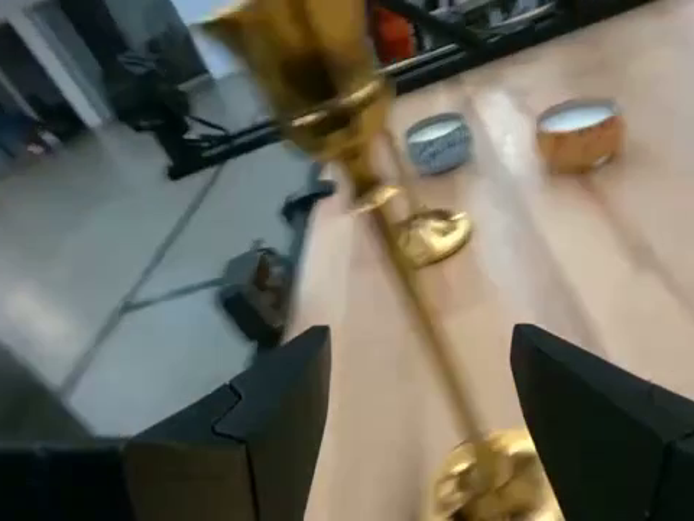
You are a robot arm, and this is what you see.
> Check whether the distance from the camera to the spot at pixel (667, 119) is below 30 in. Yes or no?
yes
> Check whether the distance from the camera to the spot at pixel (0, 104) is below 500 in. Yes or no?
yes
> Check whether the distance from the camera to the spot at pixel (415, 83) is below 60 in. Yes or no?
yes
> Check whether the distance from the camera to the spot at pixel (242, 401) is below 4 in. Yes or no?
yes
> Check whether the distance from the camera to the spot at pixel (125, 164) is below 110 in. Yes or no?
no
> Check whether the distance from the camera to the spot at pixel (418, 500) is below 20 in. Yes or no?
yes
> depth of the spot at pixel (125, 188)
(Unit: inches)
167.7
